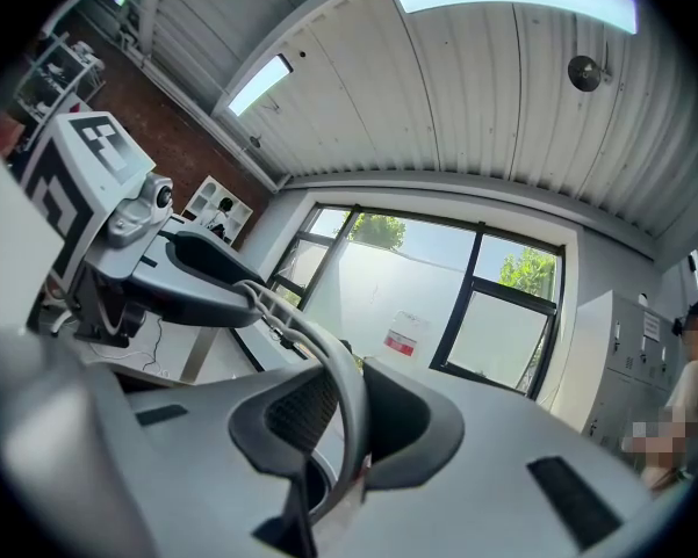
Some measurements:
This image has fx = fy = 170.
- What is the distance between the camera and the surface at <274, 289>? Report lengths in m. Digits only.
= 2.748
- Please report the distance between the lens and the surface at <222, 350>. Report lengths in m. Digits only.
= 1.753
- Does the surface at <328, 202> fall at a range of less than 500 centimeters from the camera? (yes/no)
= Yes
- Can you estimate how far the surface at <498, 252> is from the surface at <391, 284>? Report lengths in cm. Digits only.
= 118.4
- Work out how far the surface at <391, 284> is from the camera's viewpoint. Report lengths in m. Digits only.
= 1.877
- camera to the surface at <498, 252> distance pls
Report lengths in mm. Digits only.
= 1428
